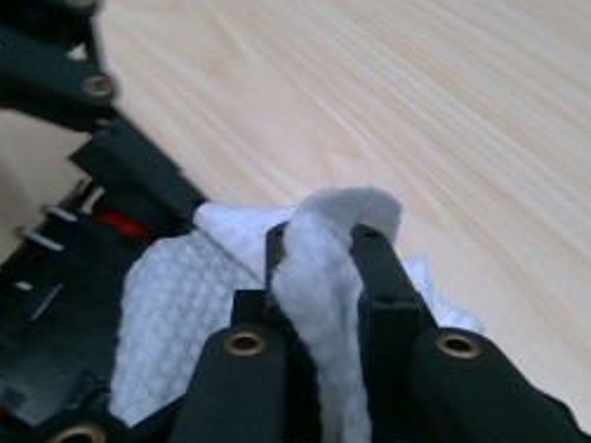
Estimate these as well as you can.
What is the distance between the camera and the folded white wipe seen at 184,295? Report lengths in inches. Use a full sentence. The folded white wipe seen at 184,295 is at a depth of 3.4 in.
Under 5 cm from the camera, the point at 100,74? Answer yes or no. no
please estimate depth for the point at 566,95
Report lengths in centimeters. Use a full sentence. The depth of the point at 566,95 is 23.0 cm.
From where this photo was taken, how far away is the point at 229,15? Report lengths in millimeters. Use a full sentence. Seen from the camera, the point at 229,15 lies at a depth of 249 mm.
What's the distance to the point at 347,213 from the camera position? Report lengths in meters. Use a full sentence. Relative to the camera, the point at 347,213 sits at a depth of 0.089 m.
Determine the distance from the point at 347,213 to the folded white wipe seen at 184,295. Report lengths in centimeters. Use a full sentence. The actual distance between the point at 347,213 and the folded white wipe seen at 184,295 is close to 3.1 cm.
